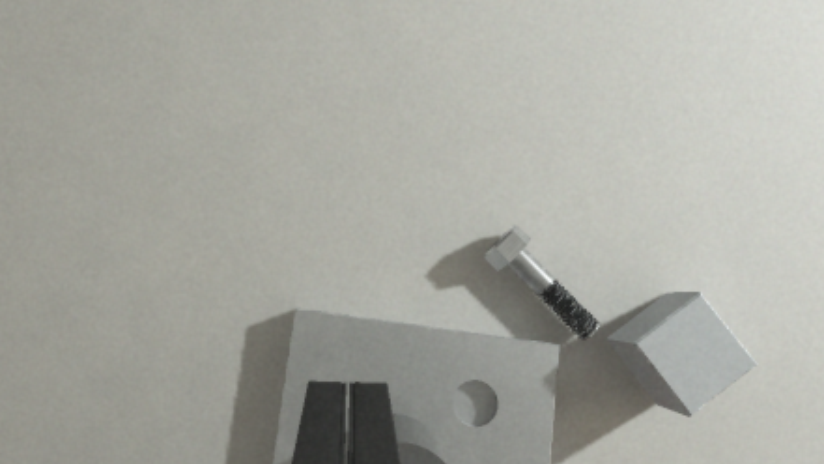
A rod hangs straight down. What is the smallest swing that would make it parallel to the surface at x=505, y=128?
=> 90°.
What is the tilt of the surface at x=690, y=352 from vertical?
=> 90°.
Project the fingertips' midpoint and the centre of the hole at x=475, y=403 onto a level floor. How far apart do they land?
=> 4 cm.
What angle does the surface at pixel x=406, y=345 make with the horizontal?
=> 0°.
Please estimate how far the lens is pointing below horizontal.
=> 84°.
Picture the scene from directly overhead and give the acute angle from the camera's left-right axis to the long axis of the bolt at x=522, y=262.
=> 46°.
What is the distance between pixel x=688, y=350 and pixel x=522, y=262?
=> 6 cm.
